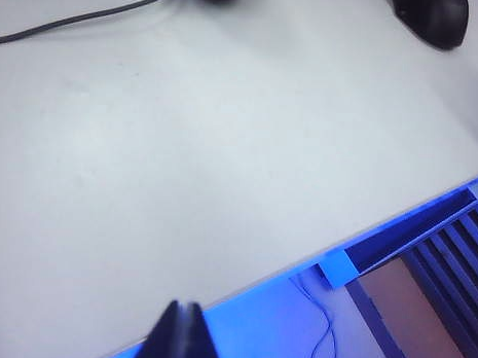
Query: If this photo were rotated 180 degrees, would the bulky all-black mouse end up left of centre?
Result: yes
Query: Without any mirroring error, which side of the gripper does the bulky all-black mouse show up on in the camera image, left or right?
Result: right
